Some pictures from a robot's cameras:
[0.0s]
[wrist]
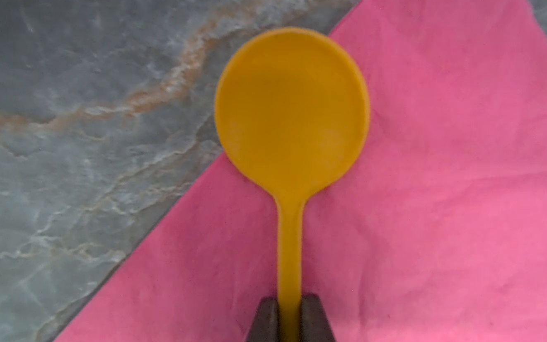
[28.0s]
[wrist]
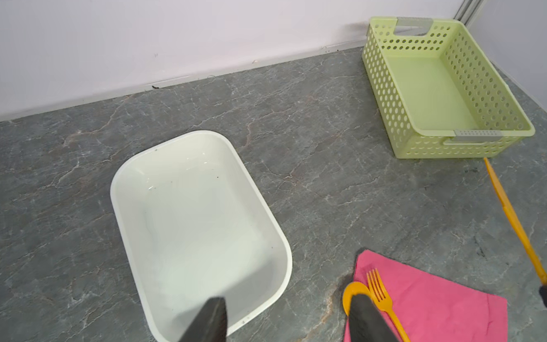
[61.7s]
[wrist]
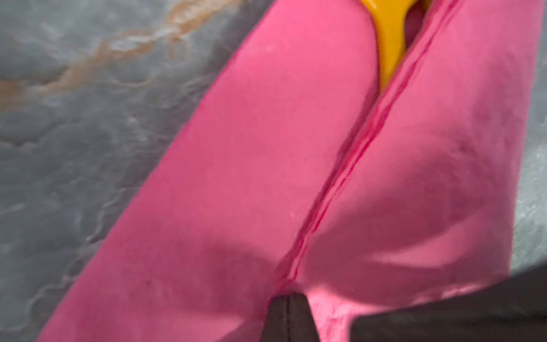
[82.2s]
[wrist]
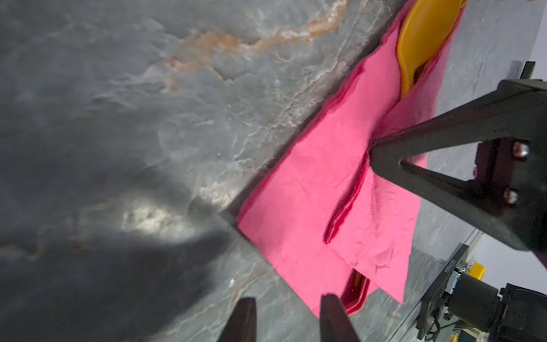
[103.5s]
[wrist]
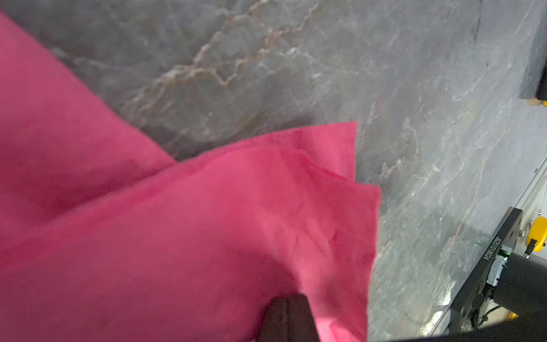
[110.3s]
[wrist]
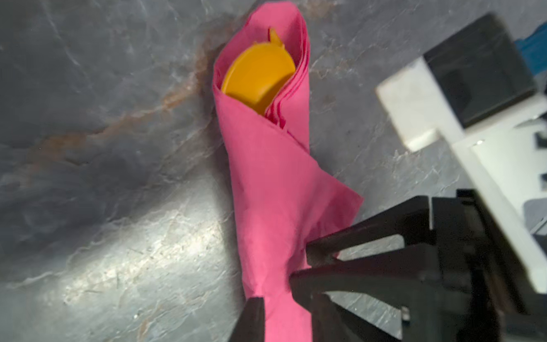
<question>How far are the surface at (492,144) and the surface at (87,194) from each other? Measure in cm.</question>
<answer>around 16.0 cm</answer>
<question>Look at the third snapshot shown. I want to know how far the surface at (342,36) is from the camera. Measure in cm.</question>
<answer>around 7.5 cm</answer>
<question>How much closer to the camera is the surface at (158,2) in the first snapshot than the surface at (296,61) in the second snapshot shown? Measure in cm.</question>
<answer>51.9 cm</answer>
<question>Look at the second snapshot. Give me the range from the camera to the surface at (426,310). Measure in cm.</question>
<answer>around 36.9 cm</answer>
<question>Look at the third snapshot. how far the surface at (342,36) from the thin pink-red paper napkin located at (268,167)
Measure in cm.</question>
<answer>around 3.9 cm</answer>
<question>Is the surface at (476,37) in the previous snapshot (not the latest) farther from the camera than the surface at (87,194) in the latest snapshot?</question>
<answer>yes</answer>
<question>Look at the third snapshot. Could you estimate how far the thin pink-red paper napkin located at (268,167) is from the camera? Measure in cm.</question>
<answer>around 7.9 cm</answer>
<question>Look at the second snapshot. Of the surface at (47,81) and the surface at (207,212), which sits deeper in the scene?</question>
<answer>the surface at (47,81)</answer>
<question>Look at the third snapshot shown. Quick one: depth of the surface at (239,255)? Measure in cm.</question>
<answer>around 8.3 cm</answer>
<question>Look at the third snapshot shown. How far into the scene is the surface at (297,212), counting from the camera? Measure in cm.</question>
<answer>around 8.6 cm</answer>
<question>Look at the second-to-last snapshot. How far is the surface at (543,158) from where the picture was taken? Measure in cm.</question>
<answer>around 42.3 cm</answer>
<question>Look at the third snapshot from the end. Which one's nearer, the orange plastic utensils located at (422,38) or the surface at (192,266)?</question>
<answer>the surface at (192,266)</answer>
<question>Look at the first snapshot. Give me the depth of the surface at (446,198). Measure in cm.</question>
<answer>around 9.0 cm</answer>
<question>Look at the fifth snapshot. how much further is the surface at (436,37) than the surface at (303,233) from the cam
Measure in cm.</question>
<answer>around 4.0 cm</answer>
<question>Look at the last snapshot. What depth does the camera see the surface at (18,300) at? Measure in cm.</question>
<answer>around 11.4 cm</answer>
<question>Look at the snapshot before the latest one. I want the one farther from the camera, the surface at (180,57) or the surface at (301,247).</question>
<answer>the surface at (301,247)</answer>
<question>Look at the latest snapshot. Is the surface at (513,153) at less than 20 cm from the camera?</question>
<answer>yes</answer>
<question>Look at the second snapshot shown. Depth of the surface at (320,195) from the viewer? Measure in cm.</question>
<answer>around 44.6 cm</answer>
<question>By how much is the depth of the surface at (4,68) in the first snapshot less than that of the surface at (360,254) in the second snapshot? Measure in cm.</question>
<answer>31.1 cm</answer>
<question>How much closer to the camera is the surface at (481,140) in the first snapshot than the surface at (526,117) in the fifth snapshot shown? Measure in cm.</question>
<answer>20.8 cm</answer>
